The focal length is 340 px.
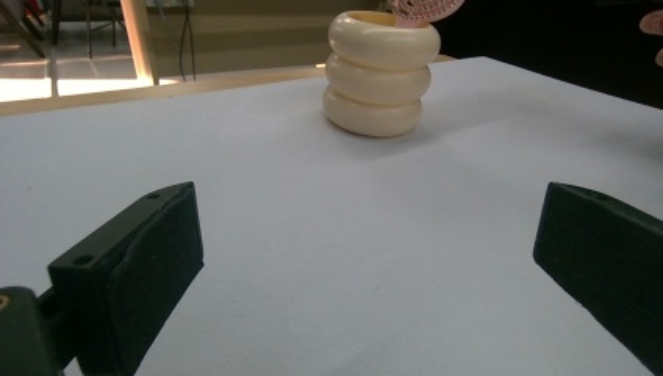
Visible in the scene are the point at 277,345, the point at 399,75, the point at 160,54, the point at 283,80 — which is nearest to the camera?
the point at 277,345

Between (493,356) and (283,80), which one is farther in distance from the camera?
(283,80)

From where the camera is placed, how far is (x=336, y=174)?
0.883 feet

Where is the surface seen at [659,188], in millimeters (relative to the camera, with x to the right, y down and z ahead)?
(291, 1, 297)

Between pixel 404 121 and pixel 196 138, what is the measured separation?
7.51 inches

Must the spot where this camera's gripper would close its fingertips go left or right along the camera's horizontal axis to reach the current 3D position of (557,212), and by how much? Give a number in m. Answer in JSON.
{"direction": "right", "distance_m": 0.044}

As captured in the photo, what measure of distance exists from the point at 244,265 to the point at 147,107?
0.786ft

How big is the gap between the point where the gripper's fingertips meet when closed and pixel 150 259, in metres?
0.065

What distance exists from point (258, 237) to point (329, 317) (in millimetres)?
67

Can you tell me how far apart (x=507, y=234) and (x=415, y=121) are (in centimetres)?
14.9

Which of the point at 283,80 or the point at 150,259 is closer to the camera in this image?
the point at 150,259

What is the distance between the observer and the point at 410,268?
0.195m

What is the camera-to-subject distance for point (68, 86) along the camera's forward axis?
6.857 ft

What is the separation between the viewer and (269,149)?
292 mm

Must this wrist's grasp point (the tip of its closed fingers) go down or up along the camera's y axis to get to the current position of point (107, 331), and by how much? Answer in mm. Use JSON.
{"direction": "down", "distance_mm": 18}

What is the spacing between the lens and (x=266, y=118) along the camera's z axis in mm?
343

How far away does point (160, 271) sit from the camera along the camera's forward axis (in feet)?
0.239

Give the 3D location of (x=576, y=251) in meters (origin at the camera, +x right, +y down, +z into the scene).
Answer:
(0.056, 0.015, 0.077)

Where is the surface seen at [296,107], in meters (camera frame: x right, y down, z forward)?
(-0.037, -0.088, 0.371)

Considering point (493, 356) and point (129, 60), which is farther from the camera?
point (129, 60)

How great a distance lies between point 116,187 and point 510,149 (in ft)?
1.127

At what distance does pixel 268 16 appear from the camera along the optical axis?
57.18 inches

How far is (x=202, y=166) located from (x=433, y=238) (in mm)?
178

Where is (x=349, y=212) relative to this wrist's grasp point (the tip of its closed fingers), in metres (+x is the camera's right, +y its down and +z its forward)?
(0.003, 0.010, 0.120)

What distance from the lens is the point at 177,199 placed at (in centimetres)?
8.2

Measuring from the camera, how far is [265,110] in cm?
35.9

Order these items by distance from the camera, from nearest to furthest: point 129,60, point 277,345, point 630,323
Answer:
point 630,323 < point 277,345 < point 129,60
